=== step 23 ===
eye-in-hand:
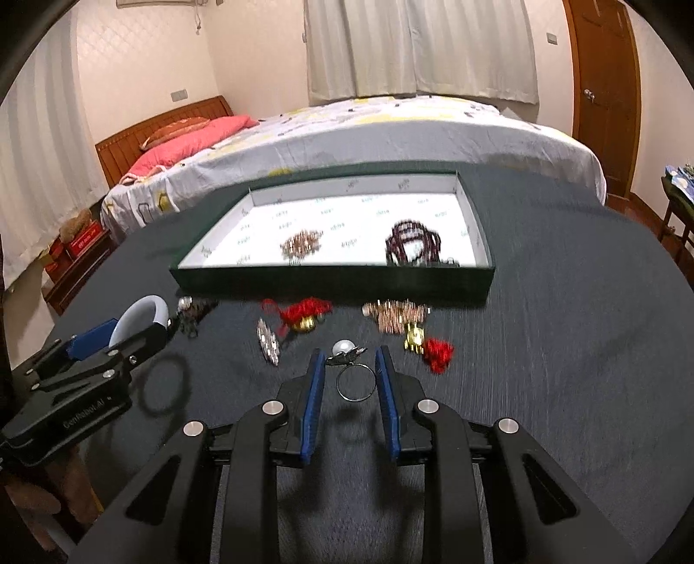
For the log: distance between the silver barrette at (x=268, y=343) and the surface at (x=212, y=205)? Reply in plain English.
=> As the crow flies, the silver barrette at (x=268, y=343) to the surface at (x=212, y=205) is 0.438 m.
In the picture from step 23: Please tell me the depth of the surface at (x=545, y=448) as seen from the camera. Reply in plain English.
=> Relative to the camera, the surface at (x=545, y=448) sits at a depth of 0.105 m.
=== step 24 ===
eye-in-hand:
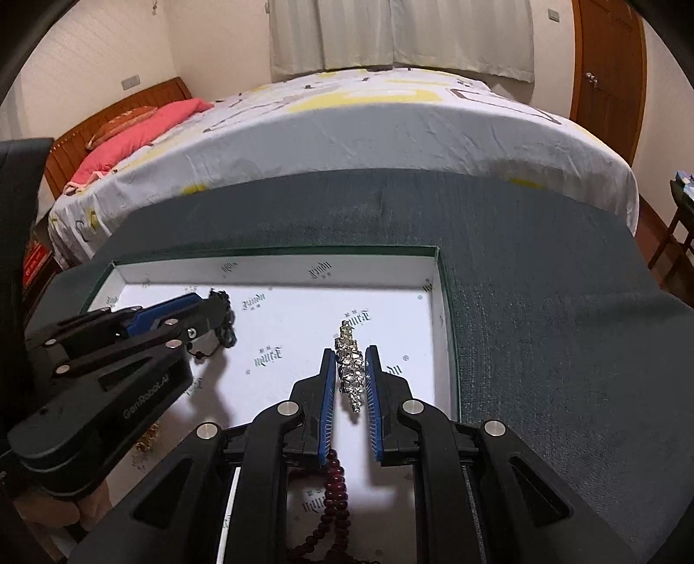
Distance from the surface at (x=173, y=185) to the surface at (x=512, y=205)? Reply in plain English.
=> Measured point to point, the surface at (x=512, y=205) and the surface at (x=173, y=185) are 0.595 m apart.
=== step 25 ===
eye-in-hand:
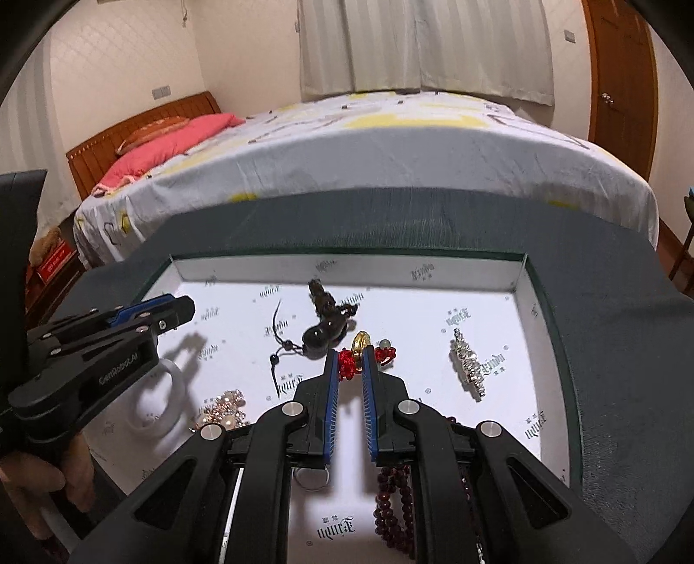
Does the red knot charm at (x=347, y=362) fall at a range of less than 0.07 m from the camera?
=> No
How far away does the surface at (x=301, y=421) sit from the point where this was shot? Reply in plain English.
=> Seen from the camera, the surface at (x=301, y=421) lies at a depth of 0.075 m.
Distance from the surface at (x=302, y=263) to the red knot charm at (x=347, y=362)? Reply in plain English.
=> Measured in 3D, the distance from the red knot charm at (x=347, y=362) to the surface at (x=302, y=263) is 0.101 m.
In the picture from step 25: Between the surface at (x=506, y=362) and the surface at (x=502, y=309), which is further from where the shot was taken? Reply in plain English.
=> Measured from the camera, the farther of the surface at (x=502, y=309) and the surface at (x=506, y=362) is the surface at (x=502, y=309).
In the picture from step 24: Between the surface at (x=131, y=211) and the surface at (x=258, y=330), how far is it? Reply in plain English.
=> The 3D distance between the surface at (x=258, y=330) and the surface at (x=131, y=211) comes to 0.624 m.
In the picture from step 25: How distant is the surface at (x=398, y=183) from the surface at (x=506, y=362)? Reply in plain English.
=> The distance of the surface at (x=506, y=362) from the surface at (x=398, y=183) is about 0.320 m.
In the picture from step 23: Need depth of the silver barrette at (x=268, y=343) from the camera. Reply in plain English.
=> The silver barrette at (x=268, y=343) has a depth from the camera of 0.192 m.
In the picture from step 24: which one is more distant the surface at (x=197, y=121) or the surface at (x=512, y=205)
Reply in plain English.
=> Given the surface at (x=197, y=121) and the surface at (x=512, y=205), the farther one from the lens is the surface at (x=197, y=121).
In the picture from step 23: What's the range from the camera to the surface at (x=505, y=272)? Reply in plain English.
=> The camera sees the surface at (x=505, y=272) at a depth of 0.215 m.
